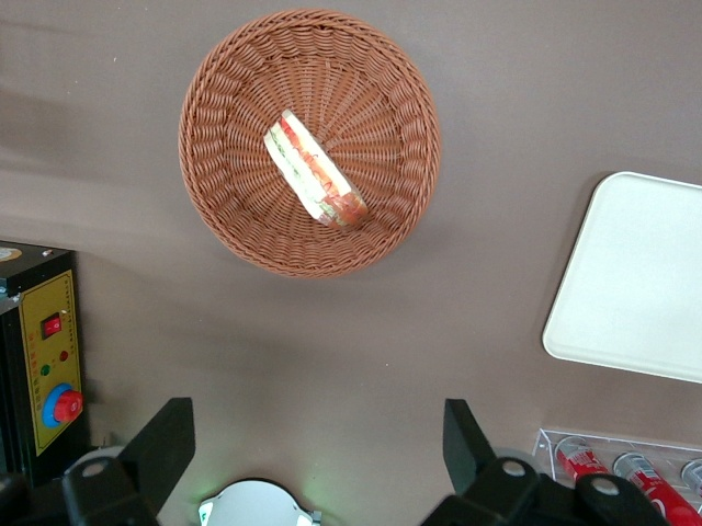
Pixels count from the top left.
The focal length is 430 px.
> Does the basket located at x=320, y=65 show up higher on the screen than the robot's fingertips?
yes
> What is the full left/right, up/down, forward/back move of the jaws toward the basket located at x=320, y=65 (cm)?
left by 2.4 cm, up by 23.0 cm and forward by 36.8 cm
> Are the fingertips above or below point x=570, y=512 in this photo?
above
